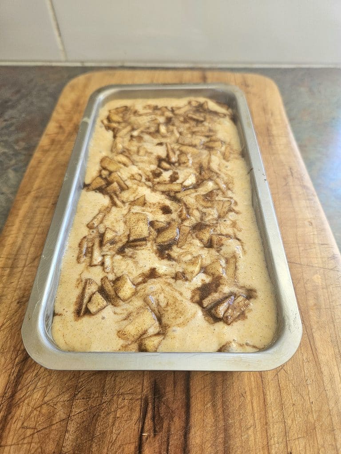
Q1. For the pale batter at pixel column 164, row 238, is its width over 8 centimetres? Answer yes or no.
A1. Yes.

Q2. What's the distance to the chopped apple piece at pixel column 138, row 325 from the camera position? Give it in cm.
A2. 29.2

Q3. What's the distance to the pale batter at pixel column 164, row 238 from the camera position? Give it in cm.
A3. 33.5

